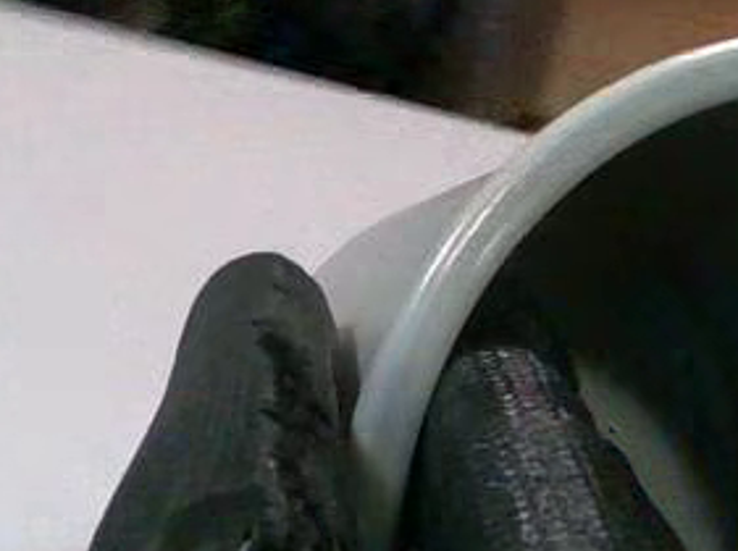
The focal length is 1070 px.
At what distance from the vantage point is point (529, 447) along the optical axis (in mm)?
67

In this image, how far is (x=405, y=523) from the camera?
73mm

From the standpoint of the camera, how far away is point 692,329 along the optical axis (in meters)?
0.141

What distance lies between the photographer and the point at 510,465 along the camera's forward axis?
6.6 cm

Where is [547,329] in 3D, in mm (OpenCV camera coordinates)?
(12, 4, 78)

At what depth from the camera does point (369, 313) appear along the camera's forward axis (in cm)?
8.1

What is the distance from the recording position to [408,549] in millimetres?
72

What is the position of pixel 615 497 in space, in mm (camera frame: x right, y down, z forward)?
(14, 13, 65)

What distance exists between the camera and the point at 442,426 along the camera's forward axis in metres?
0.072

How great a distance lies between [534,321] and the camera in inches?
3.06

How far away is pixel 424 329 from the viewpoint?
0.245 feet

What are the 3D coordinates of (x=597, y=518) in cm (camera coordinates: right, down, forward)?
(1.3, 1.4, 6.3)
